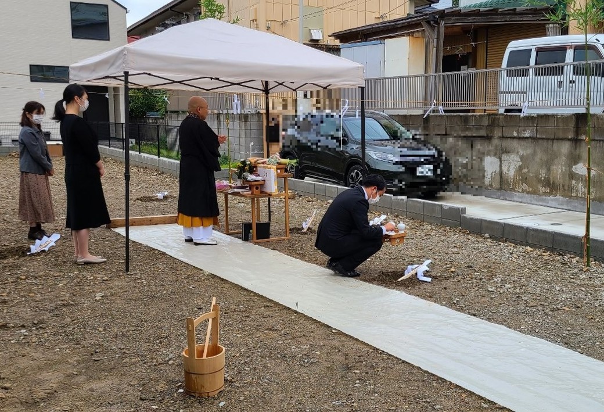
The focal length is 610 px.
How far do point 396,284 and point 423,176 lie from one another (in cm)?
463

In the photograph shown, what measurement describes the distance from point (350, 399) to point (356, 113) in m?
8.88

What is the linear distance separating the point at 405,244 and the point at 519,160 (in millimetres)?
3884

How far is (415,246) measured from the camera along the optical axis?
7660 millimetres

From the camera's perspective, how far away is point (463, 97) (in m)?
12.4

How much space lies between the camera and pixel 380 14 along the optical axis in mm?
27328

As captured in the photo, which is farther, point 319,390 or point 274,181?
point 274,181

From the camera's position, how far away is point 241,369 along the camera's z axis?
13.3 feet

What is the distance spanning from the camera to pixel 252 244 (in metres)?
7.80

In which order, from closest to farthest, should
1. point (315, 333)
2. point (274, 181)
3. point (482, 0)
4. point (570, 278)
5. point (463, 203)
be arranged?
point (315, 333) < point (570, 278) < point (274, 181) < point (463, 203) < point (482, 0)

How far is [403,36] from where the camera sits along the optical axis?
60.3ft

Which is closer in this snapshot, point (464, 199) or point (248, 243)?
point (248, 243)

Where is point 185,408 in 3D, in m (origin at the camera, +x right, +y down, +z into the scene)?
(-0.67, 1.17, 3.53)

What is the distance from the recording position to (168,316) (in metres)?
5.07

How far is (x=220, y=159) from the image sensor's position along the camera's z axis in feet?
51.1

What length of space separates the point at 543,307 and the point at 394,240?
159 centimetres

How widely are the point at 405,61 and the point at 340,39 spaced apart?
3.97 metres

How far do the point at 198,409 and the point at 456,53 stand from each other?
17819 mm

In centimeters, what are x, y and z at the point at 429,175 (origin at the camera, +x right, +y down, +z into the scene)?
(217, -51, 1042)

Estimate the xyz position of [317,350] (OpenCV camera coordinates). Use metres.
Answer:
(0.11, 1.04, 4.39)

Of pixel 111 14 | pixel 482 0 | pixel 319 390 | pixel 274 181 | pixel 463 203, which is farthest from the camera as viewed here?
pixel 111 14

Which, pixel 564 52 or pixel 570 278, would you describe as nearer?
pixel 570 278

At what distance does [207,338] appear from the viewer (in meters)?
3.69
